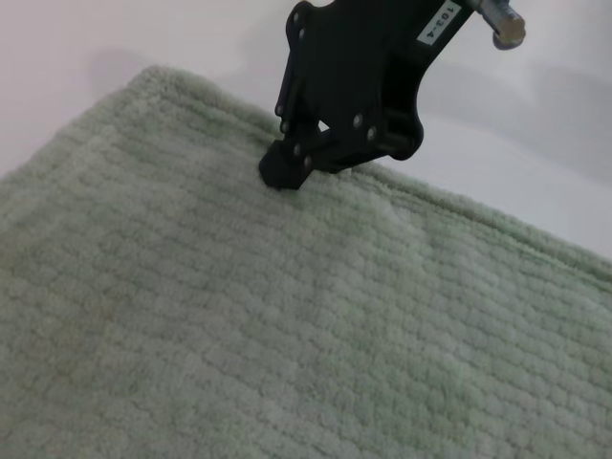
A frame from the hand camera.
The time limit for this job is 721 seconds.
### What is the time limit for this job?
The time limit is 721 seconds.

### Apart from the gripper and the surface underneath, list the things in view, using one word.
Towel

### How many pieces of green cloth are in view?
There is one piece of green cloth.

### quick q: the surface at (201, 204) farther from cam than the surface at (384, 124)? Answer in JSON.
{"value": true}

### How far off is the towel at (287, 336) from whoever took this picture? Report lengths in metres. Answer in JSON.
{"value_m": 0.233}

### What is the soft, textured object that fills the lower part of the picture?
It is a green towel.

